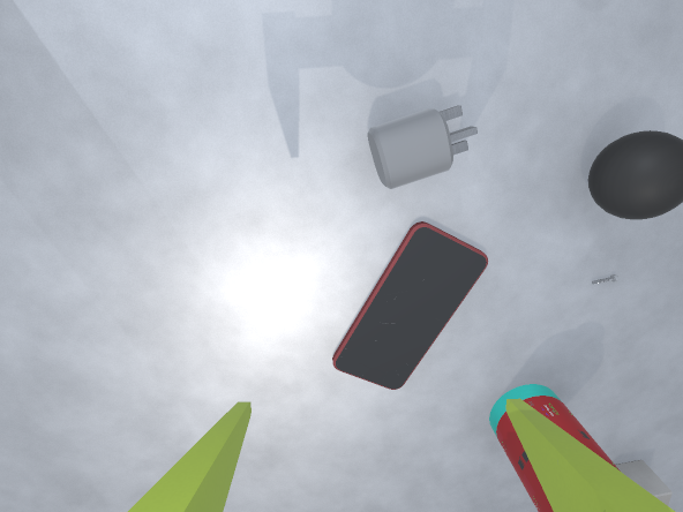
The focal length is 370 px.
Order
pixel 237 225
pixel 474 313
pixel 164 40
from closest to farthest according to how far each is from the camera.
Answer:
pixel 164 40 < pixel 237 225 < pixel 474 313

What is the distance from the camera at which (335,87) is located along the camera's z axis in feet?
0.768

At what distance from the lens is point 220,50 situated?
22.2 centimetres

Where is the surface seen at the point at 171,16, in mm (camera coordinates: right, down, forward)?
(-96, -135, 214)

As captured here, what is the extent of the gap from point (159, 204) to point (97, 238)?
1.98 inches

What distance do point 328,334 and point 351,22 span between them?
218mm

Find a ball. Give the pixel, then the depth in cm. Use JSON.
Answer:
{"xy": [643, 174], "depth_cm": 21.9}

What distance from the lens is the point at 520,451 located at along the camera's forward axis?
0.987 ft

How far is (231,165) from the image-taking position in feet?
0.812

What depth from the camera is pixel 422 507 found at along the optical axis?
1.297 ft

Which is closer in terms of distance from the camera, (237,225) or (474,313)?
(237,225)

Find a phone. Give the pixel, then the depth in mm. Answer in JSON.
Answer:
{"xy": [410, 306], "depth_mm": 289}

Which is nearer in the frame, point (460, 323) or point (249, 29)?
point (249, 29)

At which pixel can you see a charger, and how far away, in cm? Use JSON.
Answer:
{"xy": [417, 145], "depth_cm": 21.0}

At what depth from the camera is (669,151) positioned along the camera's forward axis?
215 millimetres

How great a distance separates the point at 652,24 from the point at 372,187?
8.01 inches

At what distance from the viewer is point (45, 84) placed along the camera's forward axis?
0.731 ft

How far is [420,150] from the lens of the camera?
212mm

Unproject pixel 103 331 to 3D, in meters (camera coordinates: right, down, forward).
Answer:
(-0.180, 0.057, 0.286)

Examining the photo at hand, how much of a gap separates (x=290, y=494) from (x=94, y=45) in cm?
39.9

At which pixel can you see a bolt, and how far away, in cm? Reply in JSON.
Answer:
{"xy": [606, 279], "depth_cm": 29.9}
